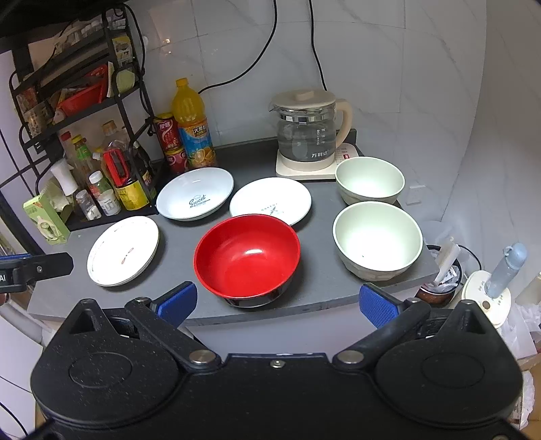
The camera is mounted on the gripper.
**Which is at less depth: the spot at pixel (x=153, y=219) or the flat plate seen at (x=123, y=250)?**
the flat plate seen at (x=123, y=250)

**Which is at less depth: the spot at pixel (x=430, y=39) or the red bowl seen at (x=246, y=255)?**
the red bowl seen at (x=246, y=255)

**Which is at less depth: the spot at pixel (x=197, y=82) or the spot at pixel (x=433, y=109)?**
the spot at pixel (x=197, y=82)

**Could you estimate how far the spot at pixel (x=185, y=87) is from the camera?**
around 0.532 m

**How far is the red bowl seen at (x=246, y=255) located from the flat plate seen at (x=123, y=250)?**
around 0.272 m

**distance camera the spot at pixel (x=137, y=38)**
around 0.453 m

**I need to know if the spot at pixel (x=290, y=145) is closer than 0.7 m to the camera. Yes or no?**
yes

